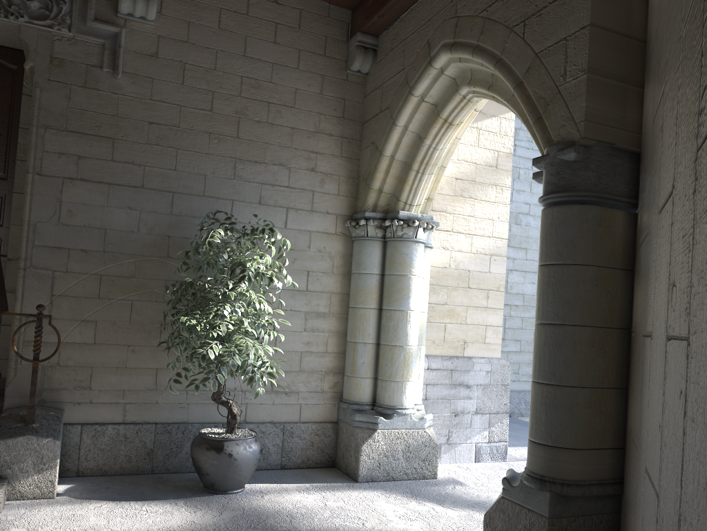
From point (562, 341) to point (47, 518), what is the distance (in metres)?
2.43

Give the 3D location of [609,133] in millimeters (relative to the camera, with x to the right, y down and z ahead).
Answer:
(994, -624, 2376)

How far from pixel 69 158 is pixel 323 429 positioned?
2.30m

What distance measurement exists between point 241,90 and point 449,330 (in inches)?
87.8

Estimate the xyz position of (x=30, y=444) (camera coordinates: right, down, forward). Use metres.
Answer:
(-1.62, 0.75, 3.08)

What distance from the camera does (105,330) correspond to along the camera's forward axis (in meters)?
3.61

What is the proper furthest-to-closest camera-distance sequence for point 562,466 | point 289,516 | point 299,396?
point 299,396 > point 289,516 > point 562,466

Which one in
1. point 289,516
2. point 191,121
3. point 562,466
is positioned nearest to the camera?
point 562,466

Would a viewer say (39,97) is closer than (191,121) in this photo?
Yes

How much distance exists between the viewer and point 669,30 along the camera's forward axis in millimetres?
1624

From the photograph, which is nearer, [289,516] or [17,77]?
[289,516]

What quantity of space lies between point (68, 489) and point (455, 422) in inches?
103

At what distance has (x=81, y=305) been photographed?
11.7ft

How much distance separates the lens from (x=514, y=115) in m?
4.82

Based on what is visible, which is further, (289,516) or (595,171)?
(289,516)

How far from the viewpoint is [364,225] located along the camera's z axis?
4.07 meters

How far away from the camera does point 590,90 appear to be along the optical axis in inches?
92.1

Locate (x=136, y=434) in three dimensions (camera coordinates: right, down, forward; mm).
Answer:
(-1297, 838, 3654)

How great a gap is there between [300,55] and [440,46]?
113cm

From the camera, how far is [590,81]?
2340mm

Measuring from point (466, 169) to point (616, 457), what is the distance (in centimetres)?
276

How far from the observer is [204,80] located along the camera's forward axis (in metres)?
3.85

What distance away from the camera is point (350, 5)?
420 cm
